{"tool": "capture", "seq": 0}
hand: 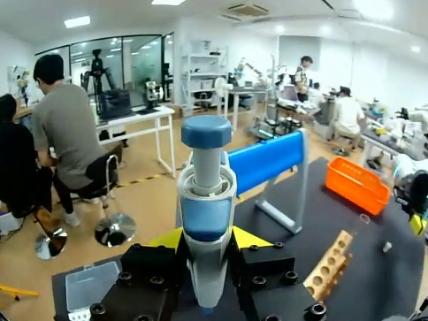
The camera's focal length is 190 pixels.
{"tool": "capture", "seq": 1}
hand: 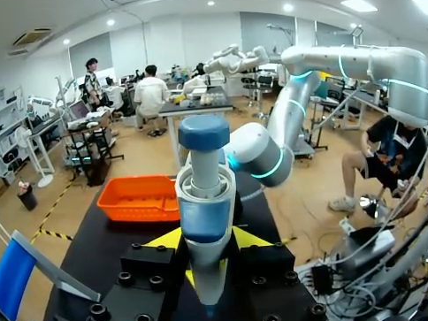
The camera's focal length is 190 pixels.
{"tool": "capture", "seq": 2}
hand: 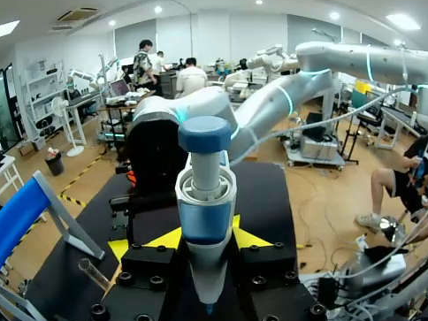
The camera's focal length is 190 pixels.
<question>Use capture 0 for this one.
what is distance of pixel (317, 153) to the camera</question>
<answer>I'd estimate 2.71 metres.</answer>
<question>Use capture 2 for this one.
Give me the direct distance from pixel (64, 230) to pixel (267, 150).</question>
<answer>I'd say 2.39 metres.</answer>
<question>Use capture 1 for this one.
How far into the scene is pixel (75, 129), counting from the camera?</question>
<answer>Looks like 1.57 metres.</answer>
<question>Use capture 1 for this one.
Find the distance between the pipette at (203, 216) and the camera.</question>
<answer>The pipette at (203, 216) sits about 0.08 metres away.</answer>
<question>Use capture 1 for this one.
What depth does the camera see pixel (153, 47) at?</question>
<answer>That's 4.16 metres.</answer>
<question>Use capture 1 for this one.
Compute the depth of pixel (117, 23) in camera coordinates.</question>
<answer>That's 3.31 metres.</answer>
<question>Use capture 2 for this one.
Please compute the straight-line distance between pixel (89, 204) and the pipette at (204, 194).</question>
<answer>Roughly 0.67 metres.</answer>
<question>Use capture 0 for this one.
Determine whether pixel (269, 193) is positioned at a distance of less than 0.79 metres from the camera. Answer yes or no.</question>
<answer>Yes.</answer>
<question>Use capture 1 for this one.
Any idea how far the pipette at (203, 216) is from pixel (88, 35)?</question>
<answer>approx 5.94 metres</answer>
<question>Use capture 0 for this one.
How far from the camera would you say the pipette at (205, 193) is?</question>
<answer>Its depth is about 0.08 metres.</answer>
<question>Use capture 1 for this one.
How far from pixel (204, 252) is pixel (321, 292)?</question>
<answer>Around 1.20 metres.</answer>
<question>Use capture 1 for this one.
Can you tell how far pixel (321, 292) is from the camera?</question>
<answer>The depth is 0.78 metres.</answer>
